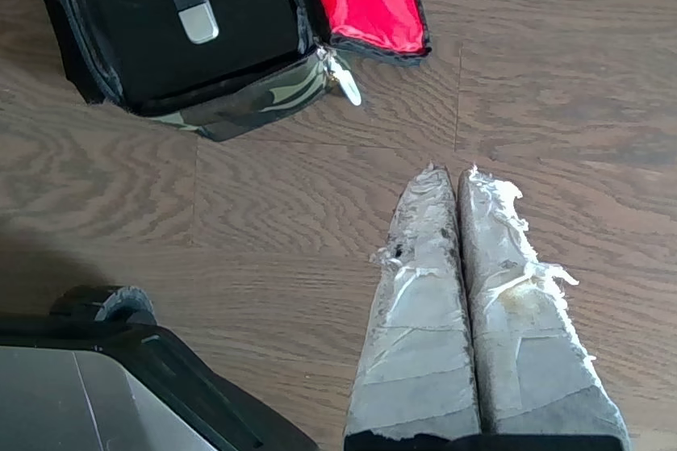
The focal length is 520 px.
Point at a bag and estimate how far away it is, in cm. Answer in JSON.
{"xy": [207, 15], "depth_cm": 45.2}
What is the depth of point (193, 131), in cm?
60.3
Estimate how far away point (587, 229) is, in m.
0.594
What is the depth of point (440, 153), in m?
0.597
